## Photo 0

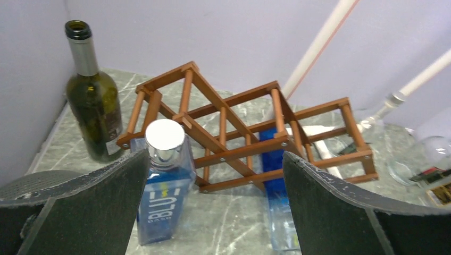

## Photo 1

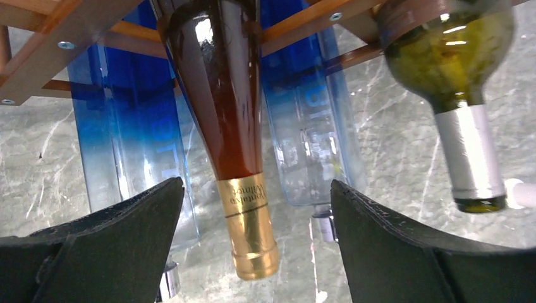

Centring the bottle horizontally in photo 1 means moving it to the left.
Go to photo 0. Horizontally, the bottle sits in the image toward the left.
